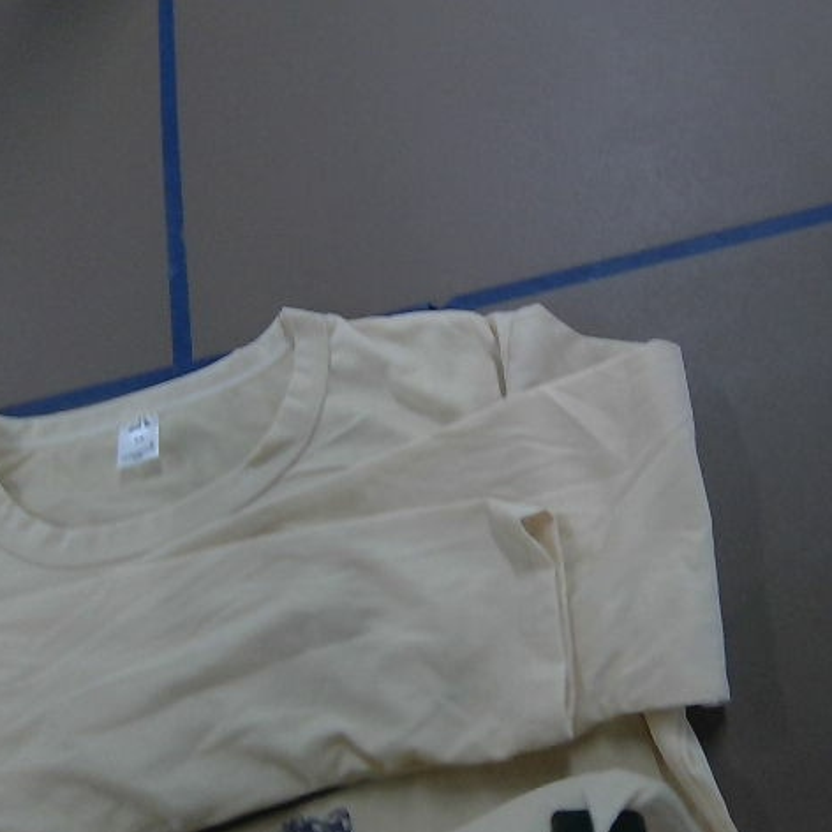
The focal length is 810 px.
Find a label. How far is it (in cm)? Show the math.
Pixel: (140, 438)
Endpoints: (137, 416), (137, 464)
Apparent span = 464 - 416 = 48 px
Real span: about 2.4 cm
Distance = focal length * real span / apparent span = 810 * 2.4 / 48 = 40.5 cm
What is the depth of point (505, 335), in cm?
38.2
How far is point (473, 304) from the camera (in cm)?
40.3
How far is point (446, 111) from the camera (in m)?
0.454
